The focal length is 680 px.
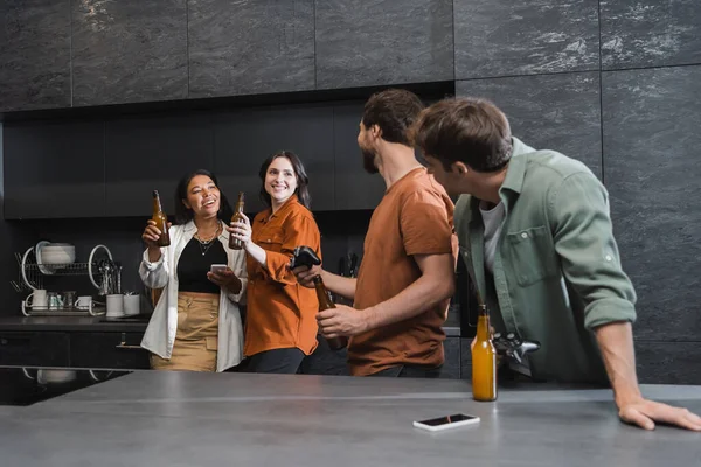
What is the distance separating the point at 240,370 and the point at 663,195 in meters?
1.92

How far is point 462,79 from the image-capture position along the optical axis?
3045 mm

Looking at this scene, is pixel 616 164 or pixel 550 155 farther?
pixel 616 164

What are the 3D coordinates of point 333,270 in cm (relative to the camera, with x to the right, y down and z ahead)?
(-10, 21, 380)

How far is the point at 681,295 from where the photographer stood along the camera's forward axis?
111 inches

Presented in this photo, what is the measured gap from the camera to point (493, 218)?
1.54 meters

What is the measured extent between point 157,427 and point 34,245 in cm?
336

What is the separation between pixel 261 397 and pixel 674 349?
2.08 meters

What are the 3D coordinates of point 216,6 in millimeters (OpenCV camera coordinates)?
(-673, -1143, 3404)

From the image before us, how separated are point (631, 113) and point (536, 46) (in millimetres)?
497

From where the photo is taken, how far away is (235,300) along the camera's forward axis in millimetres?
2668

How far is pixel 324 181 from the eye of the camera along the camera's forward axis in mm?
3502

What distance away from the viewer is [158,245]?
106 inches

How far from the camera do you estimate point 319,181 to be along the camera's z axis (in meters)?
3.51

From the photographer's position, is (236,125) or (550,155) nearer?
(550,155)

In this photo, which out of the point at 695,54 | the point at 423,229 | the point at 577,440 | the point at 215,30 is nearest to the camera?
the point at 577,440

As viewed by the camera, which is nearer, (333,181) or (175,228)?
(175,228)

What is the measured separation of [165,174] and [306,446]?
287cm

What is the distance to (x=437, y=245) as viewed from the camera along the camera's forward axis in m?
1.74

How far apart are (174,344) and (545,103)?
6.11ft

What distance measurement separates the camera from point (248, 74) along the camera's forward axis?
3371mm

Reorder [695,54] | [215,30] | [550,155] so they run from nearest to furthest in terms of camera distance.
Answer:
[550,155] → [695,54] → [215,30]

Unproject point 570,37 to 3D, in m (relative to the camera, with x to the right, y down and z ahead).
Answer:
(0.95, -0.84, 2.92)
